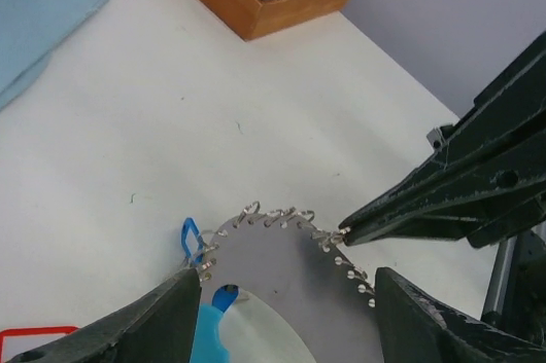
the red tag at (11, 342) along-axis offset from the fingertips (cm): 0.7
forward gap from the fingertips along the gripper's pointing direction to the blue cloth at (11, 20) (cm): 23.2
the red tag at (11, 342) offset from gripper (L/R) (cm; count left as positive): +14.6
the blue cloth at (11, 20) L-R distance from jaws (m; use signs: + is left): +0.207
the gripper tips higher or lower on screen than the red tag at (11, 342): higher
